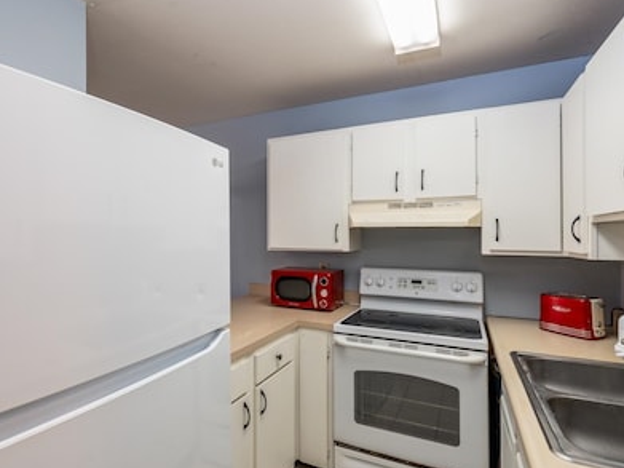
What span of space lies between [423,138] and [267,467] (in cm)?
188

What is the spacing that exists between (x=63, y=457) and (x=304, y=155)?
1964 millimetres

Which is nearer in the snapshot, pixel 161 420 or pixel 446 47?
pixel 161 420

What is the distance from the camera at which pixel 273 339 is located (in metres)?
1.77

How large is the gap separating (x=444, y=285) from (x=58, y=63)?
2119 mm

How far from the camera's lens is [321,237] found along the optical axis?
227 cm

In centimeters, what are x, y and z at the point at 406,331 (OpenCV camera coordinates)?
(46, 49, 182)

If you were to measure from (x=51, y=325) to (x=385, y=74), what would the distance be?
2.12 metres

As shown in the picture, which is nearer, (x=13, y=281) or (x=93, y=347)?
(x=13, y=281)

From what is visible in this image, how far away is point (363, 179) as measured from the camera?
86.3 inches

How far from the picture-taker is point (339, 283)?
2464mm

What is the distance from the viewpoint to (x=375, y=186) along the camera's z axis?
2164mm

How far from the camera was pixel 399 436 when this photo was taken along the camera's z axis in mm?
1767

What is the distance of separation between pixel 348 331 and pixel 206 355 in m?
1.00

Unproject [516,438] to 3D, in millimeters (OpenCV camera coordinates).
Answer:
(622, 631, 1121)

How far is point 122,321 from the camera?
2.55 ft

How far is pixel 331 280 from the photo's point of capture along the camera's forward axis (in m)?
2.28

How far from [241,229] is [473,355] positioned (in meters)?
1.88

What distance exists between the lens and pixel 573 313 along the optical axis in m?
1.76

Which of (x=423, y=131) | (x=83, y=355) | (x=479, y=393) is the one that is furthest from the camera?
(x=423, y=131)

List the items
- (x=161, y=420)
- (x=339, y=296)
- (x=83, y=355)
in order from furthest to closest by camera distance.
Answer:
1. (x=339, y=296)
2. (x=161, y=420)
3. (x=83, y=355)

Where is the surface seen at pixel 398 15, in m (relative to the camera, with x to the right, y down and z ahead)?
(0.33, -0.85, 1.51)

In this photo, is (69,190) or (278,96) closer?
(69,190)
